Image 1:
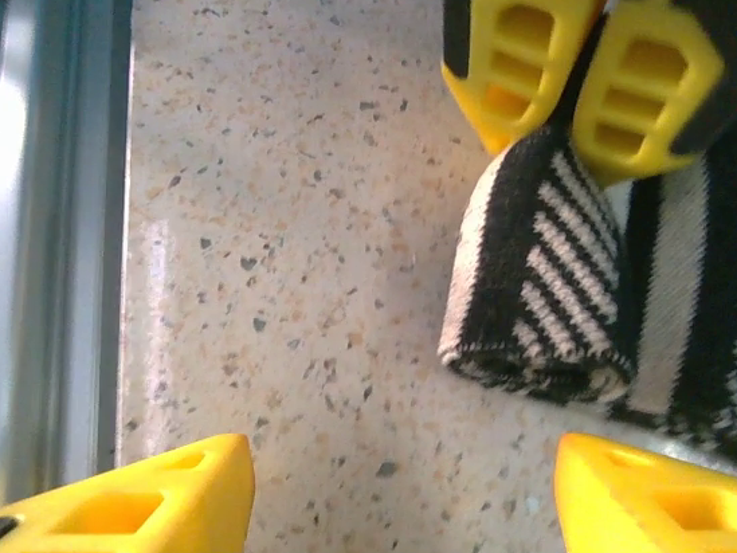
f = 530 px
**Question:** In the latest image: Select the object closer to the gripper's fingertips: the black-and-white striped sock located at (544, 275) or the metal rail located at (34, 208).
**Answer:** the black-and-white striped sock

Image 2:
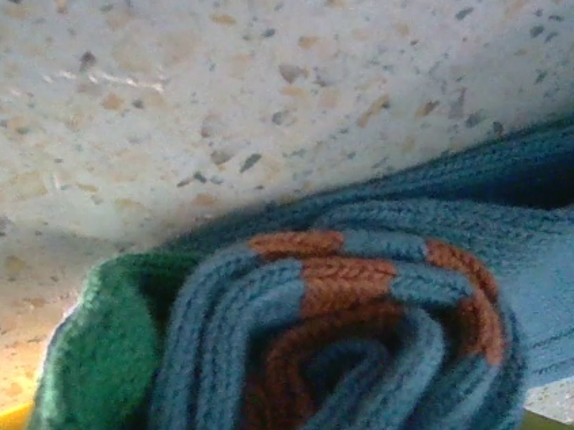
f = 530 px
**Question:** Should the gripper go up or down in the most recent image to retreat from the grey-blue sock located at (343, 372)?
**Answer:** down

